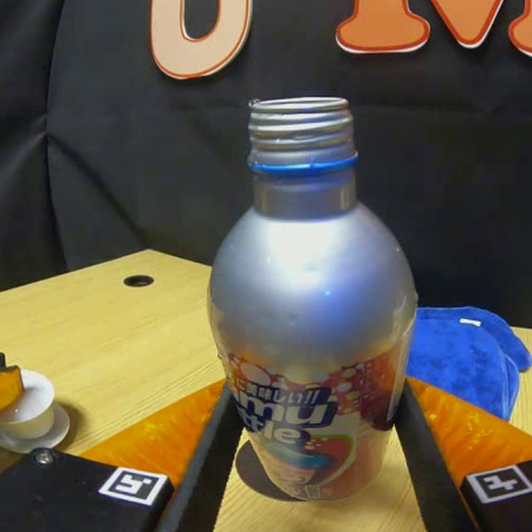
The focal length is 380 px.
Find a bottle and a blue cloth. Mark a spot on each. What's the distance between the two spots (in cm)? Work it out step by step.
Bottle: pixel (313, 290), depth ≈ 8.0 cm
Blue cloth: pixel (471, 357), depth ≈ 32.5 cm
Gap in the image plane ≈ 20.1 cm
Depth gap = 32.5 - 8.0 = 24.5 cm
Distance = √(gap in the image plane² + depth gap²) = √(20.1² + 24.5²) = 31.7 cm
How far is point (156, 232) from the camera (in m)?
0.647
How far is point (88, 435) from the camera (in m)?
0.214
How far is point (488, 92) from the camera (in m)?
0.330
